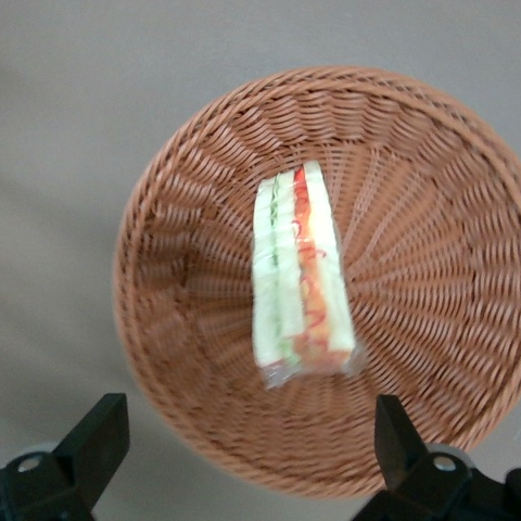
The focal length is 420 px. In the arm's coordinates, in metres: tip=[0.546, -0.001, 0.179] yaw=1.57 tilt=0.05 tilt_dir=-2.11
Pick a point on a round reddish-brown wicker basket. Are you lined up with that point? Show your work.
Round reddish-brown wicker basket: at (446, 195)
Spot straight below the gripper: (264, 360)
Offset right in the picture ≈ 0.125 m
Offset up in the picture ≈ 0.082 m
Picture right, in the arm's axes = (cos(yaw), sin(yaw)) = (cos(1.57), sin(1.57)) = (0.001, 1.000)
Picture up, in the arm's axes = (-sin(yaw), cos(yaw)) = (-1.000, 0.001)
Move = offset right × picture right + offset up × picture up = 0.125 × (0.001, 1.000) + 0.082 × (-1.000, 0.001) = (-0.082, 0.125) m
New position = tip + move = (0.546, -0.001) + (-0.082, 0.125) = (0.464, 0.124) m
Length of the move = √((-0.082)² + 0.125²) = 0.149 m
Lined up (within 0.02 m)? 0.149 ≥ 0.02, so no
